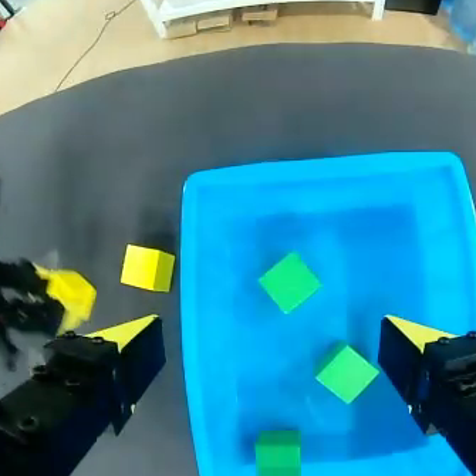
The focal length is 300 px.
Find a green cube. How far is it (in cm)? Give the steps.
Pixel: (290, 282)
Edge pixels: (271, 298), (307, 268)
Size in the image = √((307 - 271)² + (298 - 268)²) = 47 px
True size ≈ 2.9 cm
Distance = focal length · true size / size in the image = 300 · 2.9 / 47 = 18.5 cm
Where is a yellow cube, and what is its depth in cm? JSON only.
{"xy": [148, 267], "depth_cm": 20.1}
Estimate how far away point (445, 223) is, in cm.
17.5
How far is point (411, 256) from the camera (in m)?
0.21
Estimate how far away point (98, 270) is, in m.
0.23
